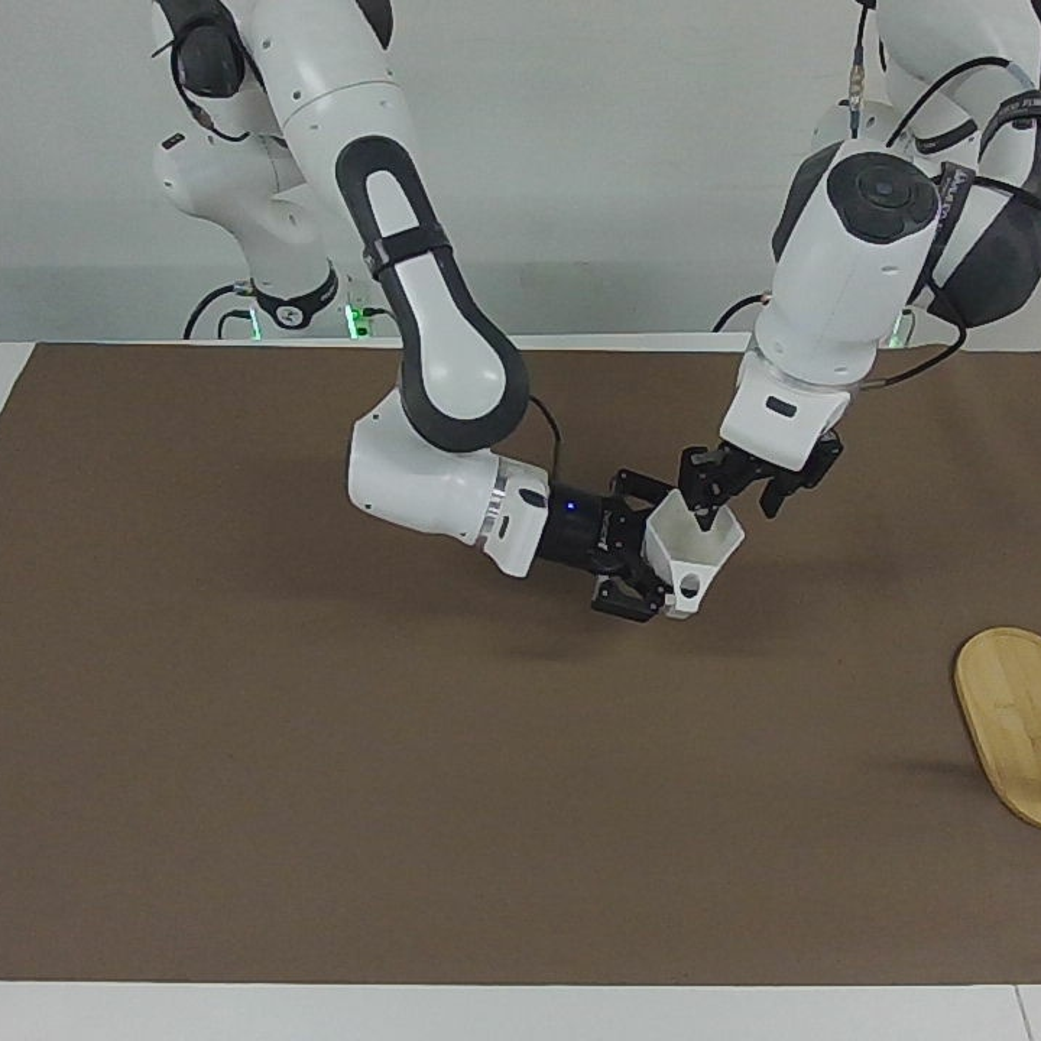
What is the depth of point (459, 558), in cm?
104.1
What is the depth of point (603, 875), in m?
0.835
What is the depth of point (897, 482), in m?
1.105
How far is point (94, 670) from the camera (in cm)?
94.6
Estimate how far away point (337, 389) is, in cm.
119.2
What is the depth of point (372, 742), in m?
0.905
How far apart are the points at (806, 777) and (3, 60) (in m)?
1.690
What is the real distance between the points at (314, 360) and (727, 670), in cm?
69.6
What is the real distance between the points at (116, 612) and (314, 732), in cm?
28.0
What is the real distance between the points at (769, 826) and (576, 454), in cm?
50.5
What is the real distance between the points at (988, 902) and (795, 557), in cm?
40.1
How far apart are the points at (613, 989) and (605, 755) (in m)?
0.212
